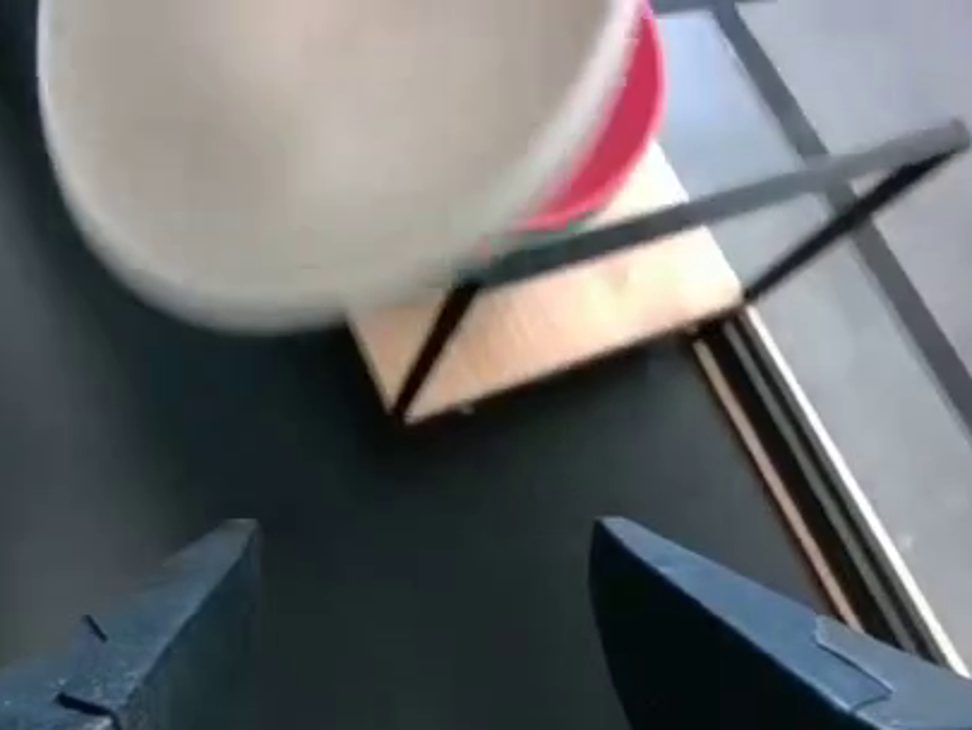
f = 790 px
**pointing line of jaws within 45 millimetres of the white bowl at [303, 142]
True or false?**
false

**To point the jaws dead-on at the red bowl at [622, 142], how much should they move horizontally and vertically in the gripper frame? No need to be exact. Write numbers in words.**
right by ninety-three millimetres, up by fifty-four millimetres

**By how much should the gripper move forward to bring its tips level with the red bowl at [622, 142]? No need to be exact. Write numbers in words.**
two hundred fifty-four millimetres

